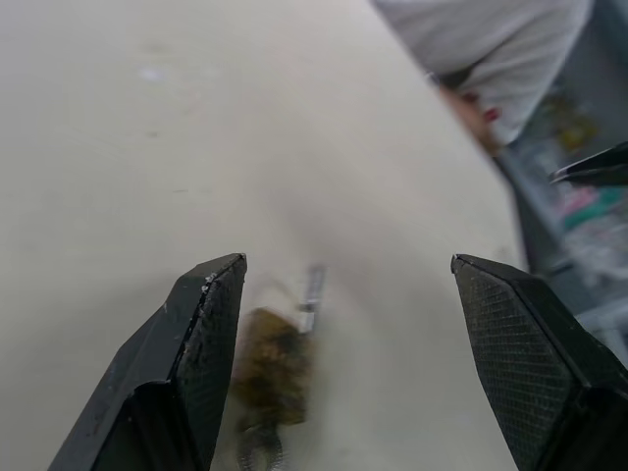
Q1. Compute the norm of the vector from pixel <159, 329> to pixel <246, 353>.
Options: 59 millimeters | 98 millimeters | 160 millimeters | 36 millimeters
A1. 36 millimeters

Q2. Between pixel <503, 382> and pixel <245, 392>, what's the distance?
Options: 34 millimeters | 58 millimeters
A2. 58 millimeters

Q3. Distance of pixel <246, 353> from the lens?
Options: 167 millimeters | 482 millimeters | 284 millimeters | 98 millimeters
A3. 98 millimeters

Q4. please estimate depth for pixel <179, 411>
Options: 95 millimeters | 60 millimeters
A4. 60 millimeters

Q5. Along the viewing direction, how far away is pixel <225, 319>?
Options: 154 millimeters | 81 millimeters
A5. 81 millimeters

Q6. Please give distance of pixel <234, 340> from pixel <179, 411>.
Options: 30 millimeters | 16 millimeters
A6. 30 millimeters

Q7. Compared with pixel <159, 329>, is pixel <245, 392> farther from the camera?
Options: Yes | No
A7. Yes

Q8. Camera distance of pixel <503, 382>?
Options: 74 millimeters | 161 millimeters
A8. 74 millimeters

